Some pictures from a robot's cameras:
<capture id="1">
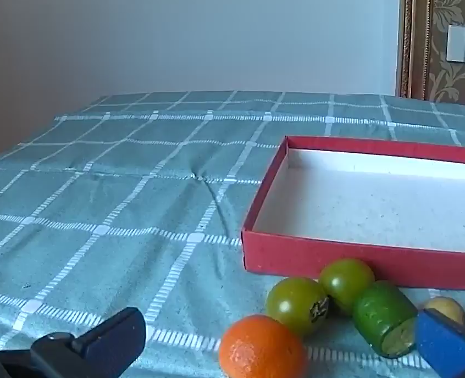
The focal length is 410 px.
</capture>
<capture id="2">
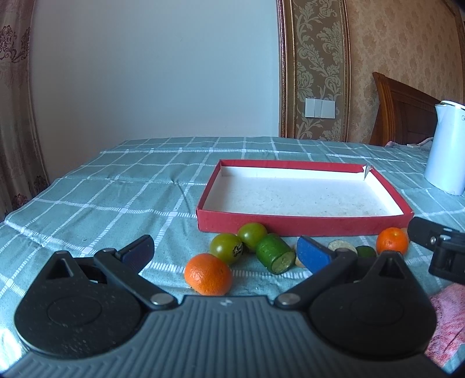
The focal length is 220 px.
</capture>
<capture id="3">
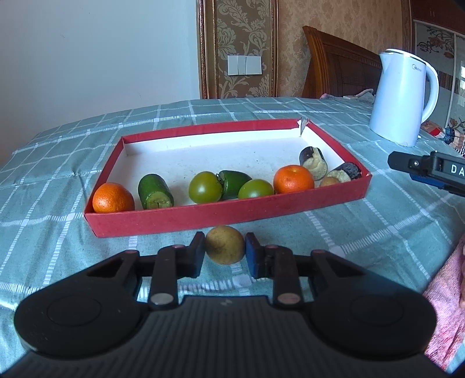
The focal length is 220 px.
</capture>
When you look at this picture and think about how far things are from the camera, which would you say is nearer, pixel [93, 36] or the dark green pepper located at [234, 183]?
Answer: The dark green pepper located at [234, 183] is closest.
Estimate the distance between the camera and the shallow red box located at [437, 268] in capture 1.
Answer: Depth: 0.231 meters.
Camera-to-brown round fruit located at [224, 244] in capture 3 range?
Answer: 0.138 meters or so.
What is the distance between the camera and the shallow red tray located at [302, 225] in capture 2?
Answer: Around 0.245 meters.
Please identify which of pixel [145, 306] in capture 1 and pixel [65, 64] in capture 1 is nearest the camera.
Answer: Pixel [145, 306] in capture 1 is closer.
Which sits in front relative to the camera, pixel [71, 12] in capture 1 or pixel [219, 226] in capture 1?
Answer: Pixel [219, 226] in capture 1 is in front.
